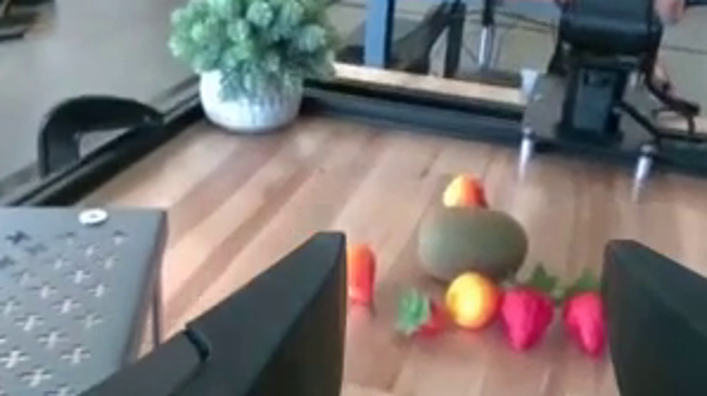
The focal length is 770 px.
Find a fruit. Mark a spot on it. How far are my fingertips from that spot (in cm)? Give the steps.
Where the fingertips would meet: at (479, 284), depth ≈ 11.0 cm
Fruit: at (475, 240), depth ≈ 49.4 cm
Forward = object depth - fingertip depth = 49.4 - 11.0 = 38.4 cm
Right of the fingertips ≈ 3.3 cm
Down from the fingertips ≈ 3.9 cm
Straight-line distance = √(forward² + right² + down²) = √(38.4² + 3.3² + 3.9²) = 38.7 cm
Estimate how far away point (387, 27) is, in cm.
193.2
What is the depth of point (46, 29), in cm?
423.3
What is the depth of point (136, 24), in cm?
440.9
